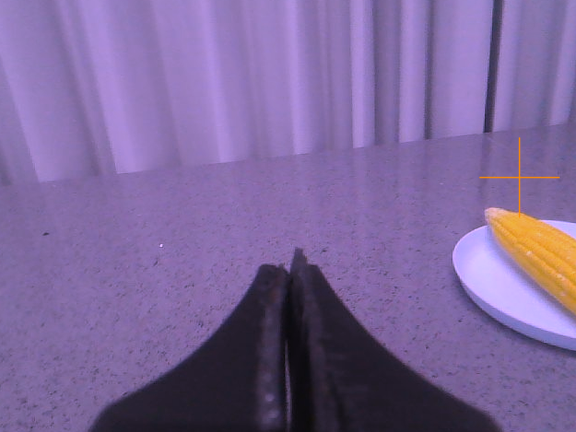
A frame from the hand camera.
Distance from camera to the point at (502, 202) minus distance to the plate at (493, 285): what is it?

Depth difference is 15.2 centimetres.

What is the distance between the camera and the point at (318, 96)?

About 76.5 centimetres.

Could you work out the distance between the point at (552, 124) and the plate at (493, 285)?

55.3 centimetres

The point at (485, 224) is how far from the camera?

About 50.8 centimetres.

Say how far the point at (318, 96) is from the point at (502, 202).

~35.1 centimetres

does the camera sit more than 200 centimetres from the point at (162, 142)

No

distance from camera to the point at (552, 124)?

I'd say 81.2 centimetres.

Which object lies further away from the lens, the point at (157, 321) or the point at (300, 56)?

My answer is the point at (300, 56).

